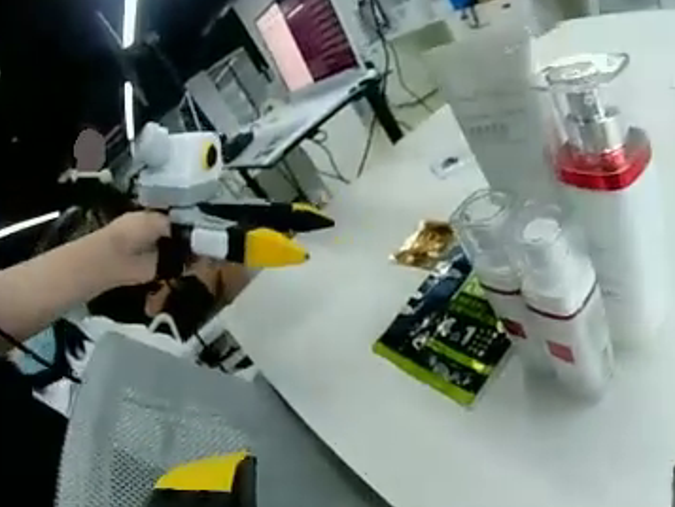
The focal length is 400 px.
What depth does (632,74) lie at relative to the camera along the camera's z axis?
0.437 meters

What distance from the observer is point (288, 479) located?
270 mm

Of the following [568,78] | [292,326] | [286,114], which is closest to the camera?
[568,78]

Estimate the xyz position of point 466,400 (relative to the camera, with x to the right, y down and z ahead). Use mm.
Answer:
(79, 95, 233)

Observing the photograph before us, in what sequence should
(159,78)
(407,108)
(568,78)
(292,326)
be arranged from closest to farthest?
(568,78)
(292,326)
(159,78)
(407,108)

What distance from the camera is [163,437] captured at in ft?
0.812

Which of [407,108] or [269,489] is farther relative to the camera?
[407,108]

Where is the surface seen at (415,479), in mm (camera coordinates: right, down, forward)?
(41, 139, 214)

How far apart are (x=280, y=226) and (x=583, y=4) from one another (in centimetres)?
247.5

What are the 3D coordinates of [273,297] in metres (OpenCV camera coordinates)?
(-0.086, 0.057, 0.520)

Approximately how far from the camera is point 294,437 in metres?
0.316

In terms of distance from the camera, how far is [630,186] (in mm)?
124

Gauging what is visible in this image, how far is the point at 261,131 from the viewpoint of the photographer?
2.829 feet

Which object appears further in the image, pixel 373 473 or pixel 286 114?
pixel 286 114

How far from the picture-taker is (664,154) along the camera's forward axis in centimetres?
28.1

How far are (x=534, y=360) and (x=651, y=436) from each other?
82 millimetres

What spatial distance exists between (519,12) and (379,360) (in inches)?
105.55

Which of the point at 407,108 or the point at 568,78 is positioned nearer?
the point at 568,78

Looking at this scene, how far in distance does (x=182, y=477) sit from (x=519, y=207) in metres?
0.159

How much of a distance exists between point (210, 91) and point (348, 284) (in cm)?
513.7

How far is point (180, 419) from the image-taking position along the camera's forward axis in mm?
279

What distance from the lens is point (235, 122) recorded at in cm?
487.3

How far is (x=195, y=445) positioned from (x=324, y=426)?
0.105 meters
